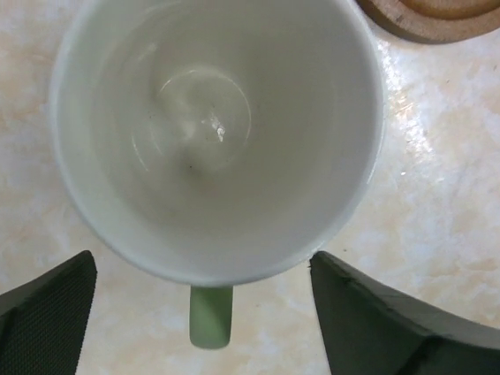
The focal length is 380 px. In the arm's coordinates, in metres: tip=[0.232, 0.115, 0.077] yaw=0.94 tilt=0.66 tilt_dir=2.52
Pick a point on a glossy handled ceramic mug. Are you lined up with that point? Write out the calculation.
Glossy handled ceramic mug: at (216, 93)
Going straight down, the gripper lands at: (204, 223)
Offset right in the picture ≈ 0.006 m
Offset up in the picture ≈ 0.068 m
Picture right, in the arm's axes = (cos(yaw), sin(yaw)) = (cos(0.94), sin(0.94)) = (0.590, 0.808)
Picture up, in the arm's axes = (-sin(yaw), cos(yaw)) = (-0.808, 0.590)
Move = offset right × picture right + offset up × picture up = 0.006 × (0.590, 0.808) + 0.068 × (-0.808, 0.590) = (-0.051, 0.045) m
Target = tip + move = (0.232, 0.115) + (-0.051, 0.045) = (0.181, 0.160) m
Distance to move = √((-0.051)² + 0.045²) = 0.068 m
Lined up (within 0.02 m)? 0.068 ≥ 0.02, so no
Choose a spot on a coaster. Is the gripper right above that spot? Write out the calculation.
Coaster: at (424, 21)
Going straight down, the gripper lands at: (204, 223)
Offset right in the picture ≈ 0.105 m
Offset up in the picture ≈ 0.102 m
Picture right, in the arm's axes = (cos(yaw), sin(yaw)) = (cos(0.94), sin(0.94)) = (0.590, 0.808)
Picture up, in the arm's axes = (-sin(yaw), cos(yaw)) = (-0.808, 0.590)
Move = offset right × picture right + offset up × picture up = 0.105 × (0.590, 0.808) + 0.102 × (-0.808, 0.590) = (-0.020, 0.145) m
Target = tip + move = (0.232, 0.115) + (-0.020, 0.145) = (0.212, 0.260) m
Distance to move = √((-0.020)² + 0.145²) = 0.146 m
Lined up (within 0.02 m)? 0.146 ≥ 0.02, so no
